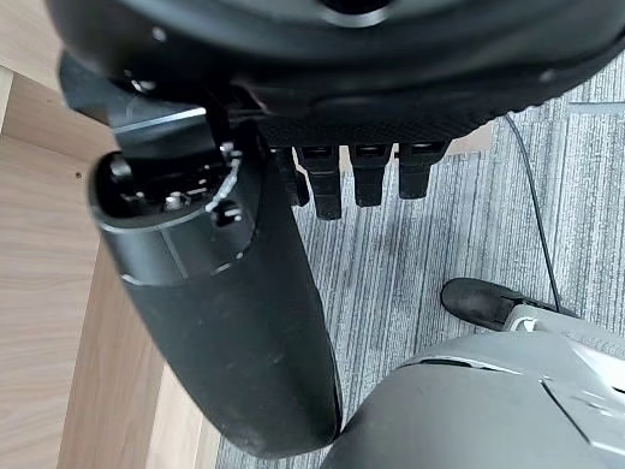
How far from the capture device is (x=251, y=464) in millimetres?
624

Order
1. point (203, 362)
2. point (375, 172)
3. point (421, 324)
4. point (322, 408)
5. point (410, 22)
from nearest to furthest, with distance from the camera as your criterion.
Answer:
1. point (410, 22)
2. point (203, 362)
3. point (322, 408)
4. point (375, 172)
5. point (421, 324)

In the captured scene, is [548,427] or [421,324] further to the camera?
[421,324]

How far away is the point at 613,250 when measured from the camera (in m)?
0.481

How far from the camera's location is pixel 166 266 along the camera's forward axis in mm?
61

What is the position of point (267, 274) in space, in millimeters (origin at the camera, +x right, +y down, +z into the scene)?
(-8, 8, 69)

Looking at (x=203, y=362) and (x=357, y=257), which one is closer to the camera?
(x=203, y=362)

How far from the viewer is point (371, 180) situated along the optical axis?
155 millimetres

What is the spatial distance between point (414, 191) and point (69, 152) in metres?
0.609

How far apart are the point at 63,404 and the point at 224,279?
2.667 feet

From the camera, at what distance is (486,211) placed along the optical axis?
1.777ft

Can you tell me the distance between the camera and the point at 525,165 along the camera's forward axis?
52.8cm

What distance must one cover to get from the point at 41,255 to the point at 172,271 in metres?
0.675

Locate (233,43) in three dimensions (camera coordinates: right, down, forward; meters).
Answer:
(-0.010, -0.024, 0.046)

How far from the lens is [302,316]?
0.262ft

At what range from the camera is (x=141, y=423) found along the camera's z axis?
629 millimetres

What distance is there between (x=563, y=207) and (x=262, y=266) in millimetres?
574

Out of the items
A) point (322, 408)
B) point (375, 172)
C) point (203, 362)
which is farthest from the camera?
point (375, 172)

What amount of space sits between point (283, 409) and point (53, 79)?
389 millimetres

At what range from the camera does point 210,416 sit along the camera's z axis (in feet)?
0.288

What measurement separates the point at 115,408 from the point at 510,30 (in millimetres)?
780

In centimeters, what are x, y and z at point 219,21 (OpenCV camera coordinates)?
(-1.1, -2.6, 4.4)

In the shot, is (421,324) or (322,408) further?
(421,324)
